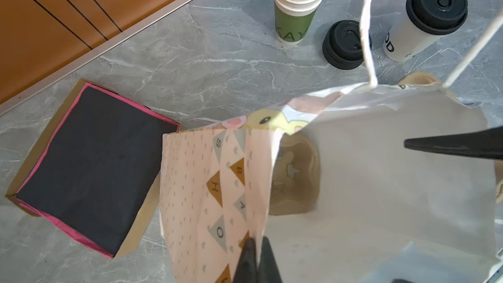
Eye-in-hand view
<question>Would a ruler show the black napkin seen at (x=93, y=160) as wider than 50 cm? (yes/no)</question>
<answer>No.</answer>
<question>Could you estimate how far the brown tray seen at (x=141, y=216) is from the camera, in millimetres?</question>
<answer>351 mm.</answer>
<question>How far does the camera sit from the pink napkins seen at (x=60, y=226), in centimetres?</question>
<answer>34.4 cm.</answer>
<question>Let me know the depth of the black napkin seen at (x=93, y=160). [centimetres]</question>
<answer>37.3 cm.</answer>
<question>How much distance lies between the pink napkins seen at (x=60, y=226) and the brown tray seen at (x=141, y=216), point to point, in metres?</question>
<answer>0.120 m.</answer>
